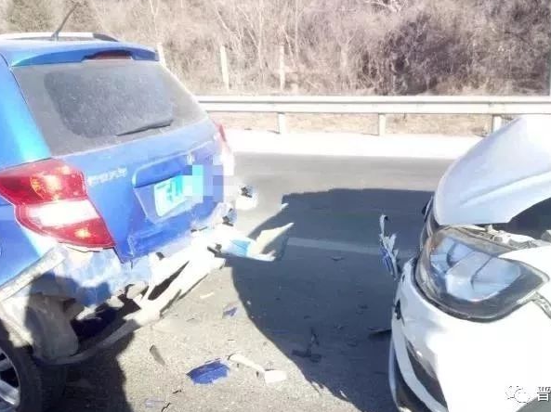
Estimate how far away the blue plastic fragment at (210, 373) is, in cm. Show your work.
Edges: (191, 381), (227, 365)
Real span: about 22.9 cm
Apparent span = sqrt((227 - 191)^2 + (381 - 365)^2) = 39 px
Focal length: about 540 px
Depth = focal length * real span / apparent span = 540 * 22.9 / 39 = 317.1 cm
